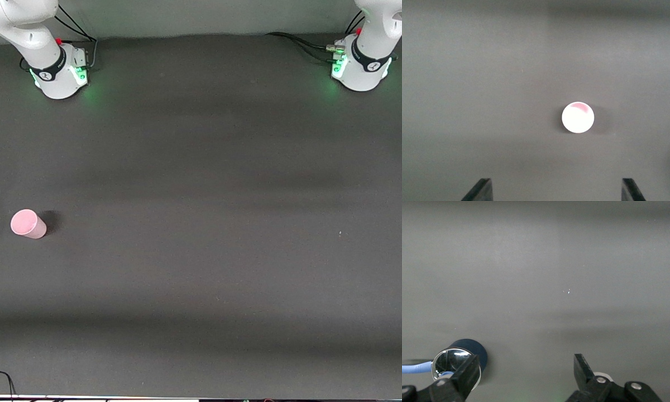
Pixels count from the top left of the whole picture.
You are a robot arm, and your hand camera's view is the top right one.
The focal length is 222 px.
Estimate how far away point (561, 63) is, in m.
0.605
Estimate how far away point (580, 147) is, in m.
0.631
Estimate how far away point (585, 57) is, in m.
0.599
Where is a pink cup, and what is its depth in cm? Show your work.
Position in the image: (577, 118)
Endpoints: (561, 117), (594, 117)
Size in pixels = 594 - 561 = 33 px
Actual size ≈ 8.4 cm
Distance from the camera = focal length * actual size / size in pixels = 222 * 8.4 / 33 = 56.5 cm
